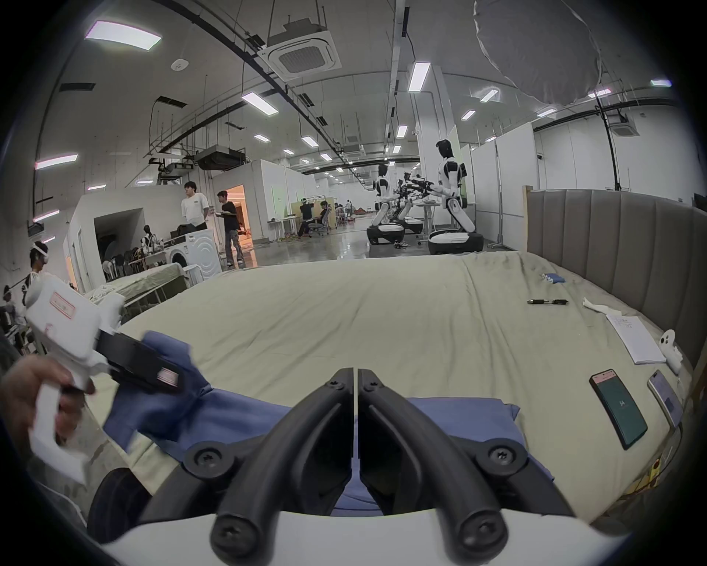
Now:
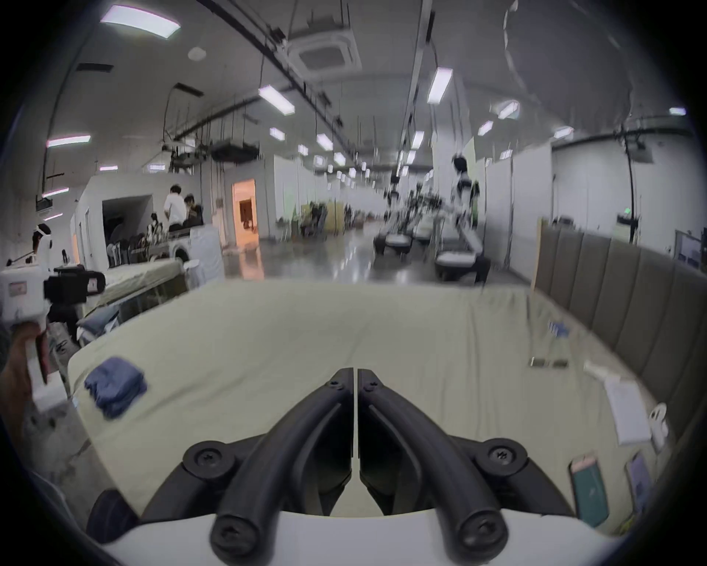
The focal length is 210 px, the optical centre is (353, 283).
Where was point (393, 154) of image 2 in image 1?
[378, 147]
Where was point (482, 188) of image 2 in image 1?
[469, 171]
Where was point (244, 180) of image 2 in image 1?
[233, 186]
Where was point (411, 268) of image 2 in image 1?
[406, 253]
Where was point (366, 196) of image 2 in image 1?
[356, 191]
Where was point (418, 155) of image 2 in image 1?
[403, 147]
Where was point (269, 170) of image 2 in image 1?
[257, 173]
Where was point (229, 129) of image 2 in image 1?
[214, 137]
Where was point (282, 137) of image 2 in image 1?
[267, 140]
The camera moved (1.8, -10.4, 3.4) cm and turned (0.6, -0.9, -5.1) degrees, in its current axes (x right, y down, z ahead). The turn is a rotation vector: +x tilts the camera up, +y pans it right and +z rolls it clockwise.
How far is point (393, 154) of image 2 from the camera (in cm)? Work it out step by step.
Match in image 1: (378, 147)
Lens distortion: too large to triangulate
Depth by eye ≈ 698.4 cm
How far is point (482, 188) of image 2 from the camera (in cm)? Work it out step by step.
Match in image 1: (469, 171)
Lens distortion: too large to triangulate
Depth by eye ≈ 339.8 cm
